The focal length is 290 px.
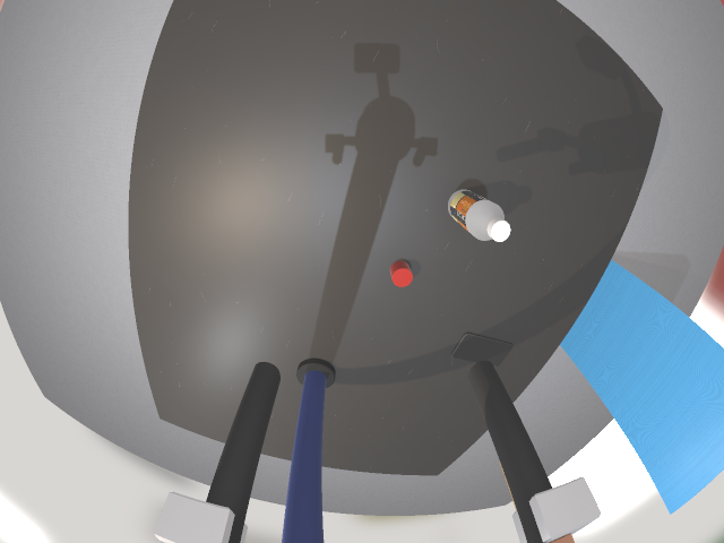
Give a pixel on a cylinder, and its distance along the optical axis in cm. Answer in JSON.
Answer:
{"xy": [401, 274], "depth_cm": 49.6}

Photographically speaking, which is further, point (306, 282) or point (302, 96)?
point (306, 282)

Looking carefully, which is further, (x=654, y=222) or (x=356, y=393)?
(x=654, y=222)

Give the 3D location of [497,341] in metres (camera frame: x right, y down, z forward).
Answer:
(0.316, 0.163, 0.608)

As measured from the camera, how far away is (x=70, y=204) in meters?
1.249

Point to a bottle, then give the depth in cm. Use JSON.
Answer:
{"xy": [479, 216], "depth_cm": 37.0}

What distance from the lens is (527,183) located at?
45.8cm

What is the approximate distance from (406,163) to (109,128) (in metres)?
1.834

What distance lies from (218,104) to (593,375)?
6.930ft

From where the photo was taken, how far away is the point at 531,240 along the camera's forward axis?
50.8cm

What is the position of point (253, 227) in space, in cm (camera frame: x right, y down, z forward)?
(-19.3, -7.8, 48.4)

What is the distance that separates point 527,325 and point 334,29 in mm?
724

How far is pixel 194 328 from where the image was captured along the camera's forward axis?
580 mm

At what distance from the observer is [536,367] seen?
0.673 m

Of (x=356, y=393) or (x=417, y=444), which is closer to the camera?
(x=356, y=393)

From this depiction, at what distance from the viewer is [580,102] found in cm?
38.0

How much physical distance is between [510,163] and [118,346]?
9.374 feet

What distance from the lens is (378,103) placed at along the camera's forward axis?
400 mm

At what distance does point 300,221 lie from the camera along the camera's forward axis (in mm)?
483
